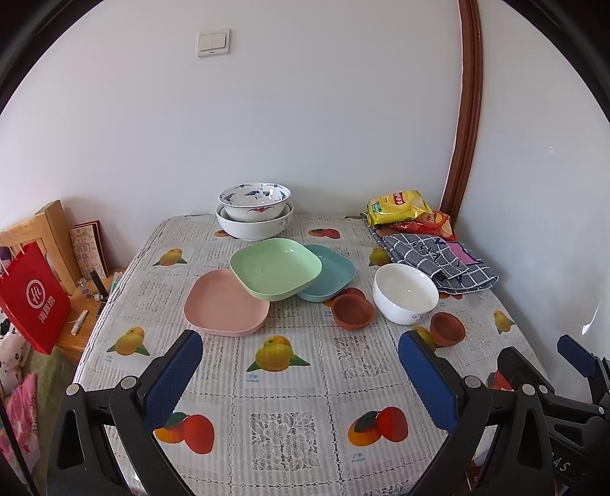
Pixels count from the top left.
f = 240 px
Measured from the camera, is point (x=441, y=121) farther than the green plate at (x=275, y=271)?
yep
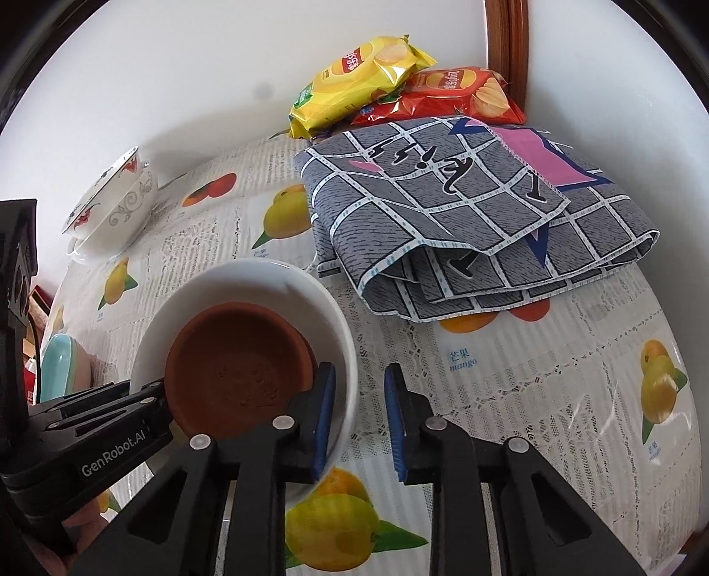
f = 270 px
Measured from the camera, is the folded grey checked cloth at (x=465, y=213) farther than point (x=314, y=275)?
nope
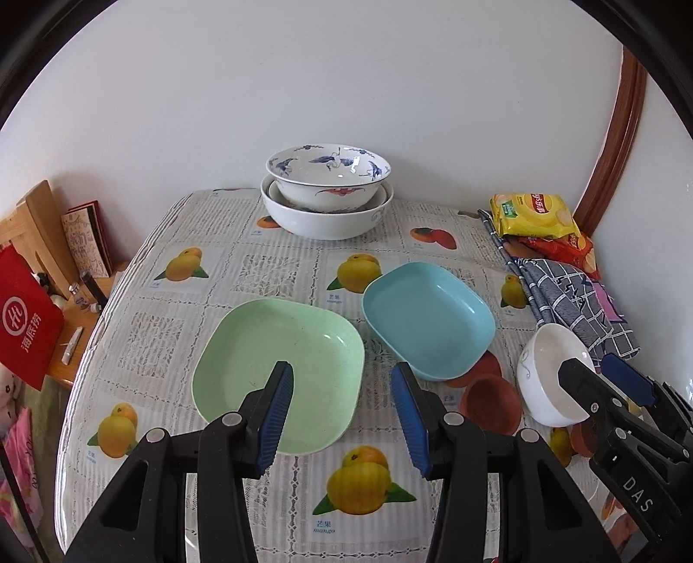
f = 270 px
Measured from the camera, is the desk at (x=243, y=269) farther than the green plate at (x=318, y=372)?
yep
